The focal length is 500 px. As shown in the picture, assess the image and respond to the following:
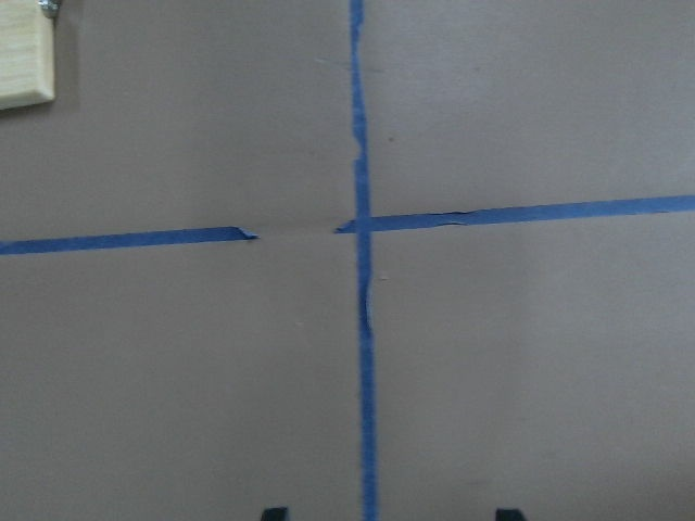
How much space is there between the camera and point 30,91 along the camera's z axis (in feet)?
1.15

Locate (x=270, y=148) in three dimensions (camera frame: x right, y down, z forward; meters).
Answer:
(-0.054, -0.077, 0.348)

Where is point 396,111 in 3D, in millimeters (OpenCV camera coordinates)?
(33, -101, 342)

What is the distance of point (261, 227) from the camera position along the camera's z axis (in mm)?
345

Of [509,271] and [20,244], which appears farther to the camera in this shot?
[20,244]

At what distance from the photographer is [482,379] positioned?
324 millimetres

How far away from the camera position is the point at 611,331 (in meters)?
0.32

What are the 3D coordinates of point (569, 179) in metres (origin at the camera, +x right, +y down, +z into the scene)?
(0.144, -0.052, 0.328)

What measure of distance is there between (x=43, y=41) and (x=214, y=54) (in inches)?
4.84

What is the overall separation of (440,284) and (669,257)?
5.73 inches

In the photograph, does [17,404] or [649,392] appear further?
[17,404]

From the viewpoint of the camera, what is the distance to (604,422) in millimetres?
316

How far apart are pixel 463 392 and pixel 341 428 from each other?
0.08 meters

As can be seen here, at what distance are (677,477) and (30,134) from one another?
49.5 cm

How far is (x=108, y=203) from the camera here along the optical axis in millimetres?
357

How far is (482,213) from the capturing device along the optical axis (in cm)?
33.2

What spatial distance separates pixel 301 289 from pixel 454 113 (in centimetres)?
15.7

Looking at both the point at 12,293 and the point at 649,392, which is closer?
the point at 649,392

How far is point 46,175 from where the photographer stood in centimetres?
36.3

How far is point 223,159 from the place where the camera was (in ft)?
1.15

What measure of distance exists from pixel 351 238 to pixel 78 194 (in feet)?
0.65
